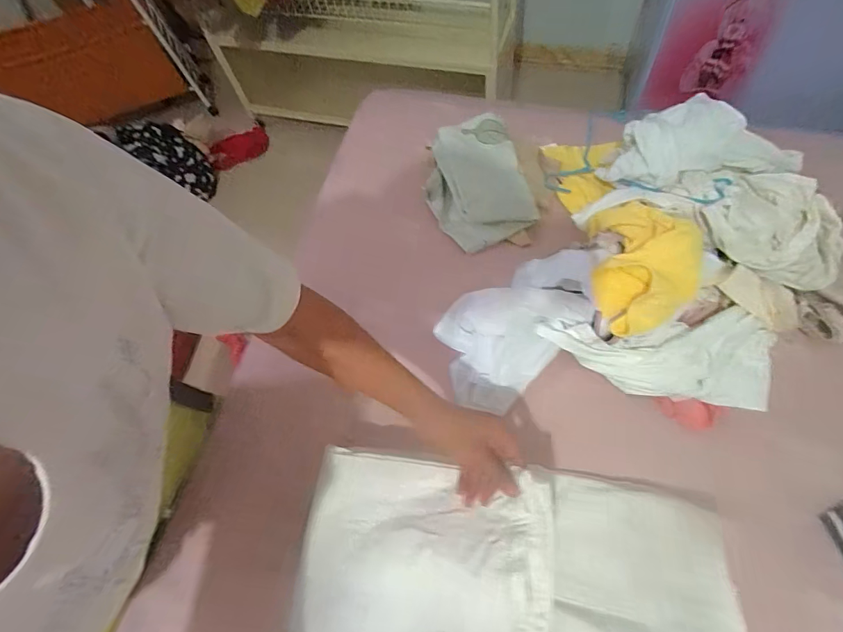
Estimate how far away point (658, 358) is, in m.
0.569
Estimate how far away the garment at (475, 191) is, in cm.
79.6
